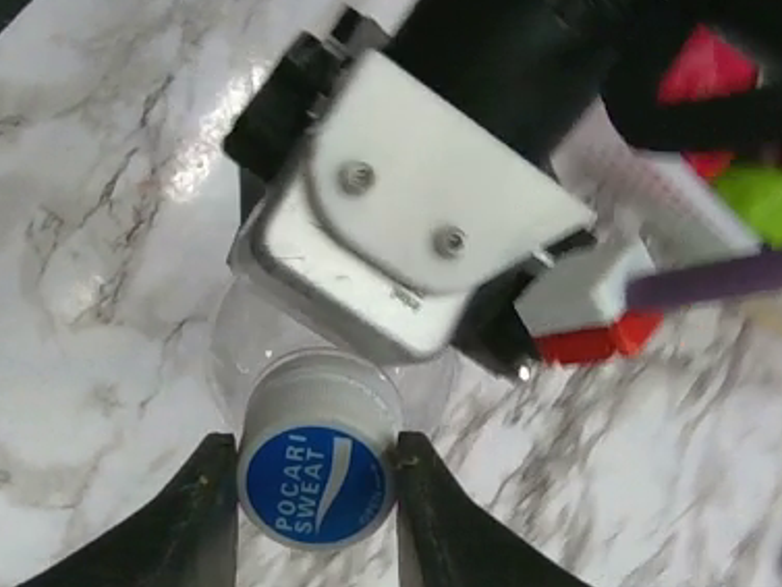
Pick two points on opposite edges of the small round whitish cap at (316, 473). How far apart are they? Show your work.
Actual size: about 3.5 cm
Opposite edges: (309, 549), (329, 351)
Size in pixels = sqrt((329 - 309)^2 + (549 - 351)^2) = 199 px
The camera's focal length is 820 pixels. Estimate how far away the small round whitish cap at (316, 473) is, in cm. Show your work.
Distance from the camera = focal length * actual size / size in pixels = 820 * 3.5 / 199 = 14.4 cm
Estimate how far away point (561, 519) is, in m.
0.542
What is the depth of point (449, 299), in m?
0.145
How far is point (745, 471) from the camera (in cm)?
63.4
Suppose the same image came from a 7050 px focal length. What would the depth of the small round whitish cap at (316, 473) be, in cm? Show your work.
Distance from the camera = focal length * actual size / size in pixels = 7050 * 3.5 / 199 = 124.0 cm
